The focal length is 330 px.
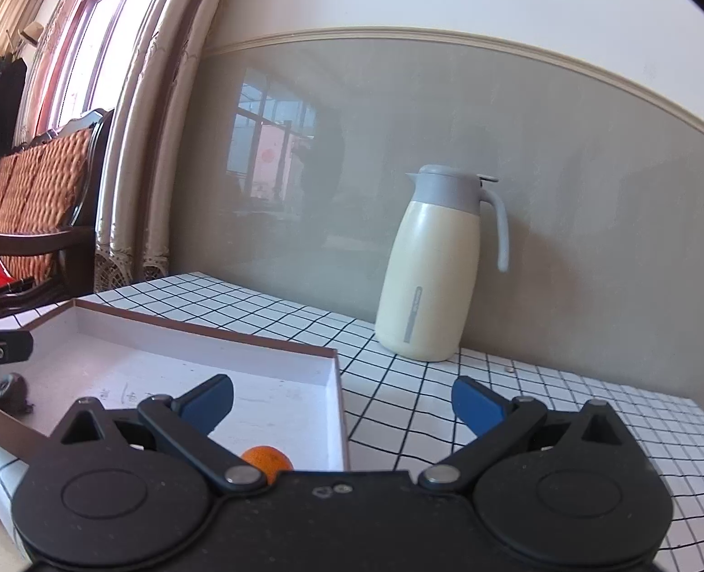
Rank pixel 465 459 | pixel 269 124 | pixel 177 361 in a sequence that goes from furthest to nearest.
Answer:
pixel 269 124
pixel 177 361
pixel 465 459

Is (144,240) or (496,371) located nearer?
(496,371)

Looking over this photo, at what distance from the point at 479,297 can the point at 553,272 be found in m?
0.143

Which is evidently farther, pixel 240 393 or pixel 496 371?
pixel 496 371

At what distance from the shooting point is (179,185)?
2.377 ft

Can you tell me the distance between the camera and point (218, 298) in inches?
22.27

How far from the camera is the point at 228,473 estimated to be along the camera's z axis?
2.12 inches

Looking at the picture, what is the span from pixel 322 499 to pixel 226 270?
2.354 feet

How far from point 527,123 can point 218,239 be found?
0.665 m

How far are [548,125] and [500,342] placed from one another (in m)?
0.399

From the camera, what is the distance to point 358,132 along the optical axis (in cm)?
58.1

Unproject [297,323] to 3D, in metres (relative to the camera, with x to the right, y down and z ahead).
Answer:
(-0.087, 0.060, 0.530)

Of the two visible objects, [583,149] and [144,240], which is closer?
[583,149]

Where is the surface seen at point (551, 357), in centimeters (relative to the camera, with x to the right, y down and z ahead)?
(36.0, 12.6, 52.6)

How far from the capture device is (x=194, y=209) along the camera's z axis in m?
0.718

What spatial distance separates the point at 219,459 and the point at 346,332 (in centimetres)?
47.6

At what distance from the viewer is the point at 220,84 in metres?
0.656

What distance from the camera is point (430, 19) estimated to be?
505mm

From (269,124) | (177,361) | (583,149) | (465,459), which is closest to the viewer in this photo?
(465,459)

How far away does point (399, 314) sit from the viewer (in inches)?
18.49

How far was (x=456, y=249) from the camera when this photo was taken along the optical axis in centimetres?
44.0

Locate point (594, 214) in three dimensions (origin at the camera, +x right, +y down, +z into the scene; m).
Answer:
(0.422, -0.127, 0.470)

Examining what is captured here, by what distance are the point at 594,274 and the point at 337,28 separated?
68.7 cm
